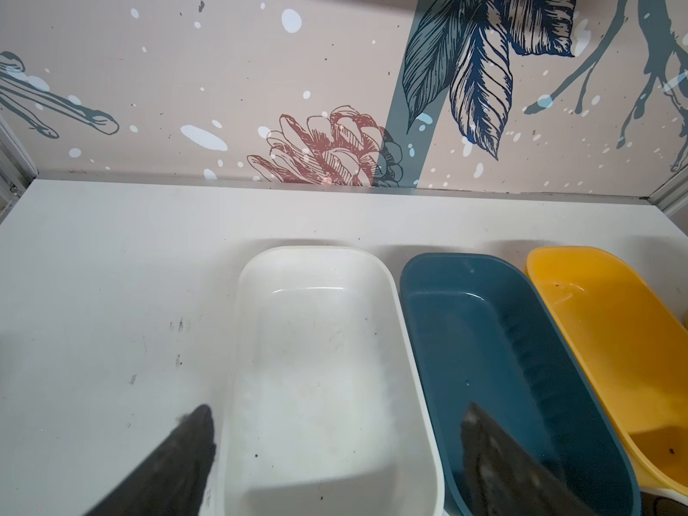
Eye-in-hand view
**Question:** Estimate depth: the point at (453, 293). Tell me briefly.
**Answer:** Along the camera's viewing axis, the point at (453, 293) is 39.1 centimeters out.

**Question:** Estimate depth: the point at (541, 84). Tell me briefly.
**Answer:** Along the camera's viewing axis, the point at (541, 84) is 45.1 centimeters out.

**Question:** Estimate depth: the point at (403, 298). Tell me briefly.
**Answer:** Along the camera's viewing axis, the point at (403, 298) is 30.5 centimeters out.

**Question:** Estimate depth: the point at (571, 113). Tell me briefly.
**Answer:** Along the camera's viewing axis, the point at (571, 113) is 49.2 centimeters out.

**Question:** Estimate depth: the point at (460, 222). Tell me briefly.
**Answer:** Along the camera's viewing axis, the point at (460, 222) is 49.0 centimeters out.

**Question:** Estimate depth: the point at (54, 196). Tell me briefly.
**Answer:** Along the camera's viewing axis, the point at (54, 196) is 38.3 centimeters out.

